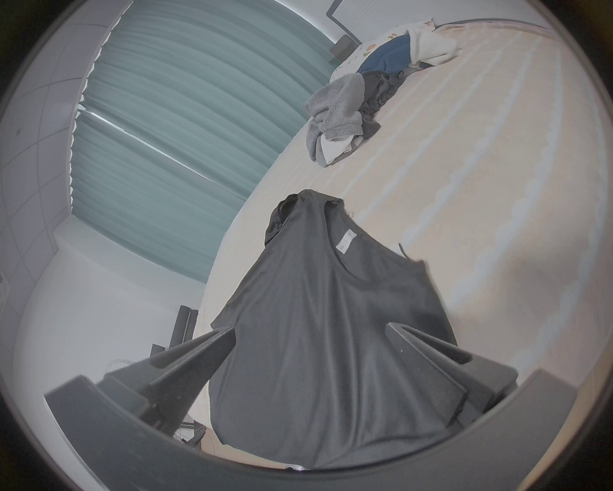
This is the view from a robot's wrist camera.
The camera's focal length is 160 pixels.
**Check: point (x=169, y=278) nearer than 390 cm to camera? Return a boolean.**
True

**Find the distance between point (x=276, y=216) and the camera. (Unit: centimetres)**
41.0 cm.

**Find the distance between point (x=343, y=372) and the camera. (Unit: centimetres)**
13.8 cm.

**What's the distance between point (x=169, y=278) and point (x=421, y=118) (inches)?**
115.4 in.

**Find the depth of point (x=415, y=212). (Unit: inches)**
6.4 in.

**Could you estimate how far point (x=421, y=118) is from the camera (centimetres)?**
19.9 cm.

